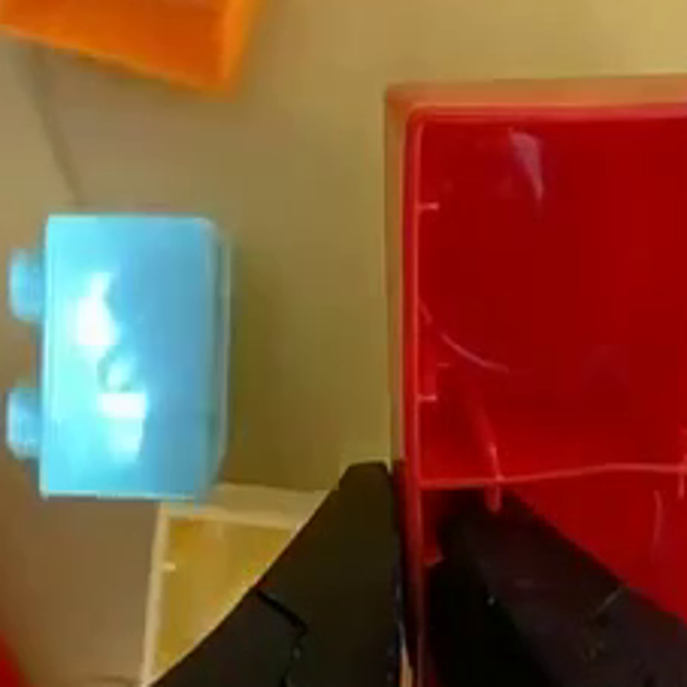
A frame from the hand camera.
Give your best guess for how wide the light blue block is. Report lengths in inches. Digits only. Answer: 0.8
If you measured the light blue block with a tape, what would you get along its longest side in inches? Digits only. Answer: 1.2
I want to know how far the light blue block is from the camera. Report lengths in inches. Digits only. Answer: 4.4
